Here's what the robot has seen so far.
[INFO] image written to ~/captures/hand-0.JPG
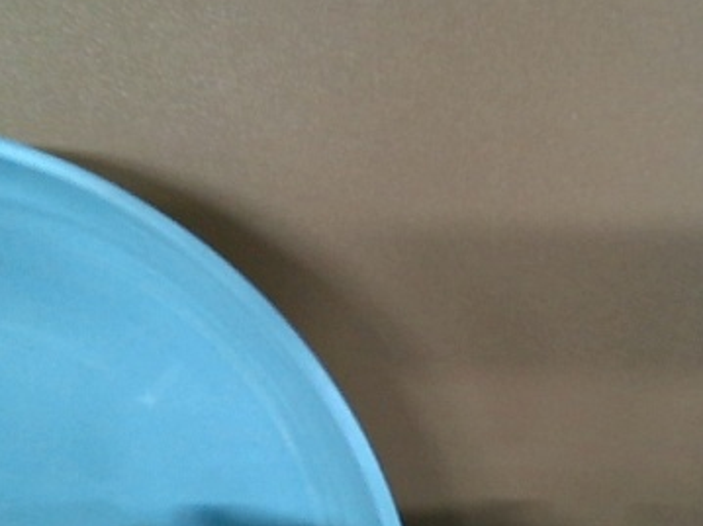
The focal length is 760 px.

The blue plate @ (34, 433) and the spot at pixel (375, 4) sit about 11 cm from each other.
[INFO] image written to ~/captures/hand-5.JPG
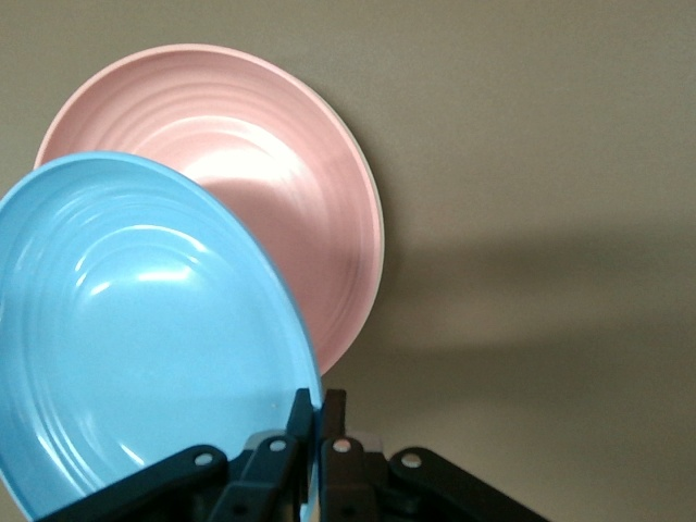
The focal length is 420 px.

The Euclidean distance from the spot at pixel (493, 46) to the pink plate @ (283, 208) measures 14 cm.
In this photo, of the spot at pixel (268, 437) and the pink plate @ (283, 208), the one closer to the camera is the spot at pixel (268, 437).
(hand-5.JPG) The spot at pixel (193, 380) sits 17 cm from the camera.
